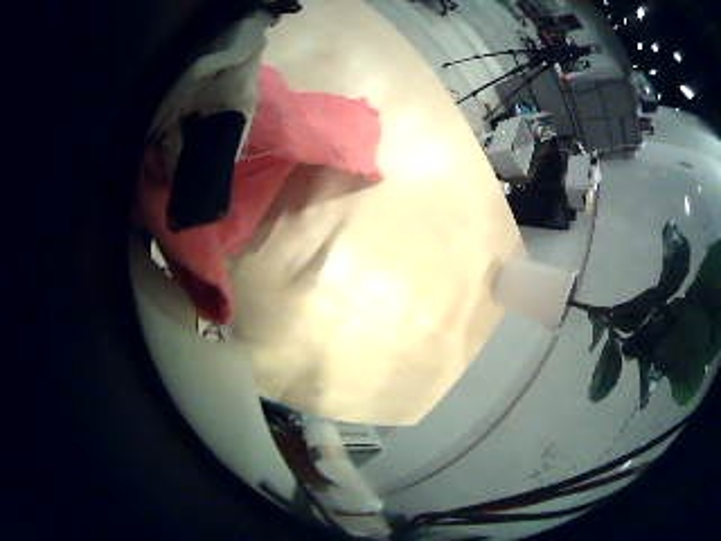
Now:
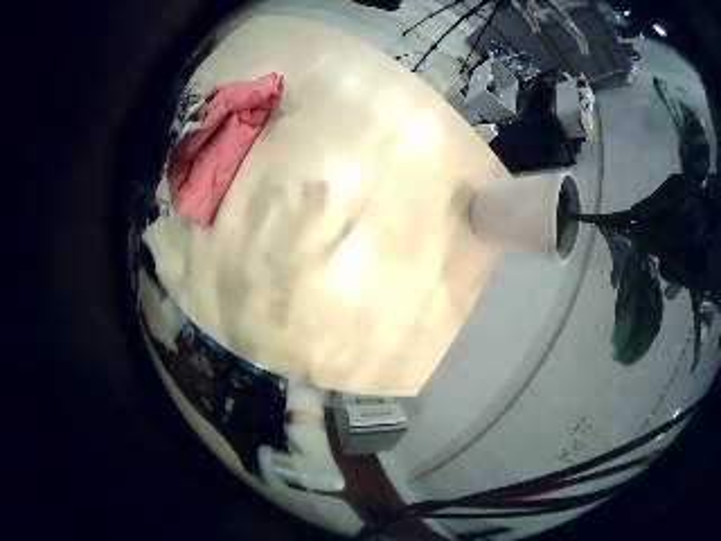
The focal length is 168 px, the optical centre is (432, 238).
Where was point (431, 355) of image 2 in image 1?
[435, 391]
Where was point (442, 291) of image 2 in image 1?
[459, 343]
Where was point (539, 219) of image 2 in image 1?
[551, 305]
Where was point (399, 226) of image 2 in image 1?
[445, 293]
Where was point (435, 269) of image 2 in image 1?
[460, 326]
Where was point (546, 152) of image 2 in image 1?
[545, 214]
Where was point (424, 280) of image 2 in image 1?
[450, 334]
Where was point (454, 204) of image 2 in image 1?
[487, 275]
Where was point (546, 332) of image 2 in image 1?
[523, 375]
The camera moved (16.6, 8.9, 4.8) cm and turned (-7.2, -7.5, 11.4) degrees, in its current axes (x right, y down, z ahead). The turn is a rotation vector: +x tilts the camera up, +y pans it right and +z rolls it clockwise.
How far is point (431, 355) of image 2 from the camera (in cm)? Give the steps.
Match in image 1: (435, 391)
Lens distortion: too large to triangulate
Estimated depth ≈ 42.9 cm
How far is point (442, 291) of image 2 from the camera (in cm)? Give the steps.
Match in image 1: (459, 343)
Lens distortion: too large to triangulate
Estimated depth ≈ 41.0 cm
